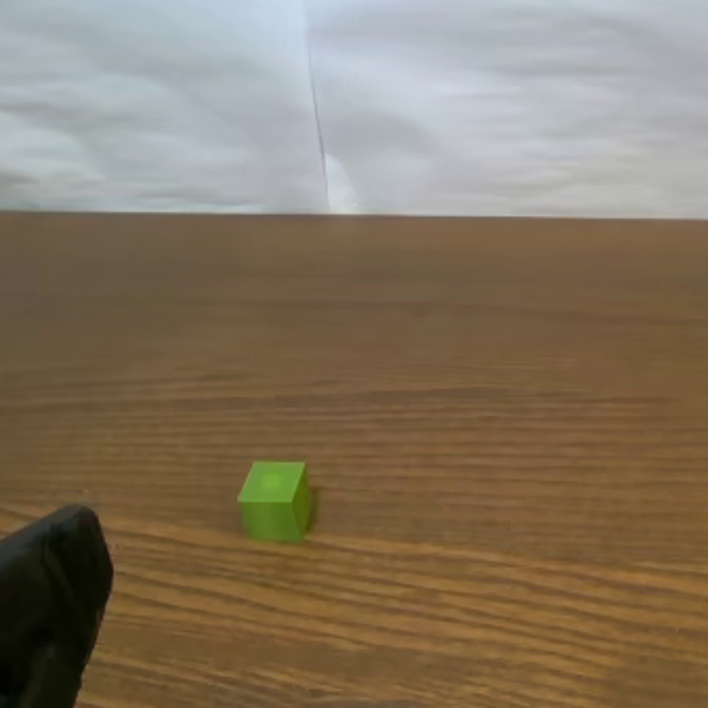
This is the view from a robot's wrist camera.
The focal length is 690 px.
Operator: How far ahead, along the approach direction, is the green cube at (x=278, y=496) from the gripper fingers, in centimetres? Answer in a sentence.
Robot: The axial distance from the jaws to the green cube at (x=278, y=496) is 17 cm.
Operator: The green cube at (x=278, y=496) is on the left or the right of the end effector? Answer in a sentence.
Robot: Relative to my fingers, the green cube at (x=278, y=496) is on my left.
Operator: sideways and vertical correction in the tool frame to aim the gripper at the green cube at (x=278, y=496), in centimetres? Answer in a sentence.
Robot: It's 8 cm left and 14 cm down in the gripper's frame.
